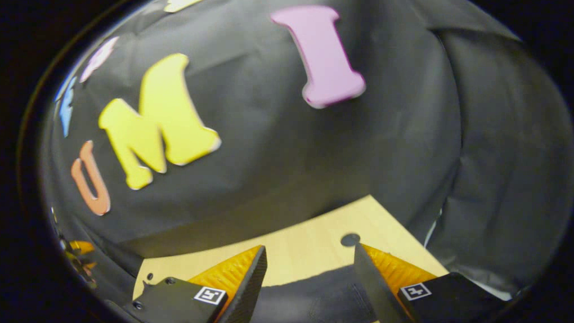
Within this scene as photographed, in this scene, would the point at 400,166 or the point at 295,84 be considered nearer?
the point at 295,84

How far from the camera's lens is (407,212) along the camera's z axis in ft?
1.763

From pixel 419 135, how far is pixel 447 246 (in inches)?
28.86

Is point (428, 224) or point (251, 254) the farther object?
point (428, 224)

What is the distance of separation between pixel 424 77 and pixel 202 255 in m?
1.021

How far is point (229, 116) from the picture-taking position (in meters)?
0.381

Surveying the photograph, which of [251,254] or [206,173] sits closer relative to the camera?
[251,254]

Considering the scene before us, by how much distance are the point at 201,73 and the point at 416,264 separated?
69.3 cm

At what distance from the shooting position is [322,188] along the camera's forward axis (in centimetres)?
49.8

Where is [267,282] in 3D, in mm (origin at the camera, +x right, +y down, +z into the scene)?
(-61, 345, 363)

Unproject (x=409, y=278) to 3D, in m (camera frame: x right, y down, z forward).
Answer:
(0.067, 0.074, 0.063)

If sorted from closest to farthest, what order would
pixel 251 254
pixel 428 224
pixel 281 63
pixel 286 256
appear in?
pixel 251 254, pixel 281 63, pixel 286 256, pixel 428 224

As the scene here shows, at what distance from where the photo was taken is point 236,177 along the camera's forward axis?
428 millimetres

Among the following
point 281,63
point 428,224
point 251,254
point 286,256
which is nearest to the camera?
point 251,254

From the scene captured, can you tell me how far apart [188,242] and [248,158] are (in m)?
0.428

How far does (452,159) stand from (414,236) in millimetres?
456

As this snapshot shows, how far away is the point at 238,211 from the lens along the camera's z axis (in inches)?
18.71

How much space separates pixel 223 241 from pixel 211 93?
0.506 metres

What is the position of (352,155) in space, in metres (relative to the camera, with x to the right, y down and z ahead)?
(0.178, -0.020, 0.471)

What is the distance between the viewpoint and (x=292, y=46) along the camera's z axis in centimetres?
34.6

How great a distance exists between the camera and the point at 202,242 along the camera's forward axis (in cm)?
51.7

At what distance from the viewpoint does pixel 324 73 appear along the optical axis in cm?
37.7

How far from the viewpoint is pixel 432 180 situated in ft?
1.610
